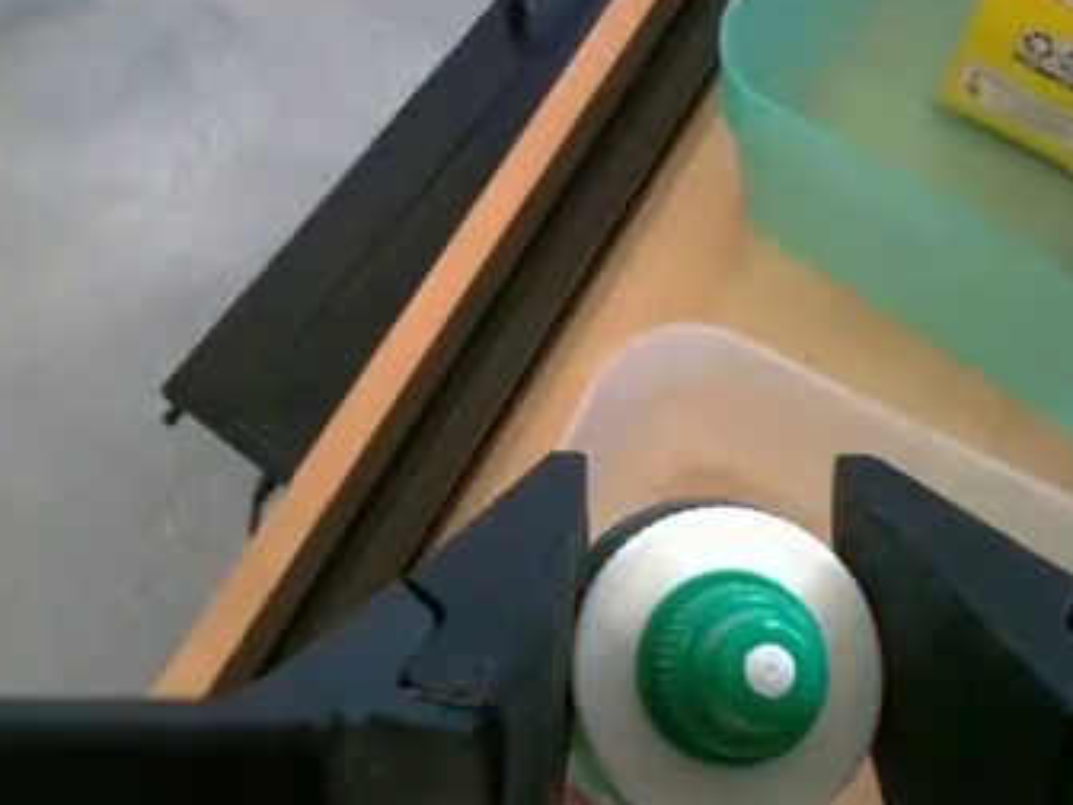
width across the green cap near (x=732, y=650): 0.015 meters
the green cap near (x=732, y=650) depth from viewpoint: 0.080 meters
